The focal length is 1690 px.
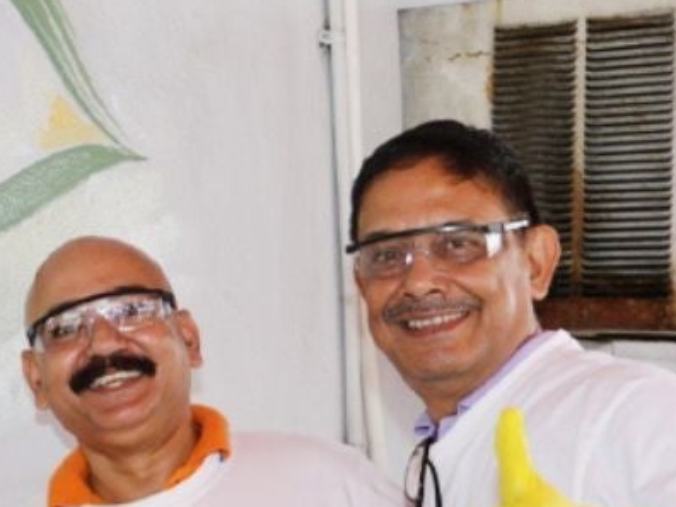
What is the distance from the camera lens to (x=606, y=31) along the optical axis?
282 cm

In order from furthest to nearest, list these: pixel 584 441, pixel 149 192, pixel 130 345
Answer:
pixel 149 192 > pixel 130 345 > pixel 584 441

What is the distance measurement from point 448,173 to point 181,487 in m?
0.51

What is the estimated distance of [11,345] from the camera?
228 cm

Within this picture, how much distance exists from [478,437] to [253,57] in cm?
112

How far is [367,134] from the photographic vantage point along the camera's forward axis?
2855mm

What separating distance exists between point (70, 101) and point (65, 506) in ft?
2.11

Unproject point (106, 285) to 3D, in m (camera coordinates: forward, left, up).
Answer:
(2.04, 0.28, -0.04)

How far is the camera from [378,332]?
5.90 ft

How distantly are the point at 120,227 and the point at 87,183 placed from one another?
8cm

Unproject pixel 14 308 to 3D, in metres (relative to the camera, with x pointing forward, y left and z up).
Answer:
(2.28, 0.44, -0.07)

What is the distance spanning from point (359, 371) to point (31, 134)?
71cm

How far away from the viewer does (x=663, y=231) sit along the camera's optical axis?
2799 mm

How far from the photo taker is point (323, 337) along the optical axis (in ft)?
9.03

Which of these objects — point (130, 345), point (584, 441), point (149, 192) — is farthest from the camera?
point (149, 192)

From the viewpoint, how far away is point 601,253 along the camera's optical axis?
9.26ft

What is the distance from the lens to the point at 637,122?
280 cm

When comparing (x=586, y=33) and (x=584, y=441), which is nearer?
(x=584, y=441)

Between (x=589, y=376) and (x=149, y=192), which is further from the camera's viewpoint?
(x=149, y=192)

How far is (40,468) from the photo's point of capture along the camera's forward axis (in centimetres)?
232

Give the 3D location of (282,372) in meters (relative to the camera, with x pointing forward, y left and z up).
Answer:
(2.66, 0.09, -0.19)

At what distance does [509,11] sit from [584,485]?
1475mm

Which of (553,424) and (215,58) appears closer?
(553,424)
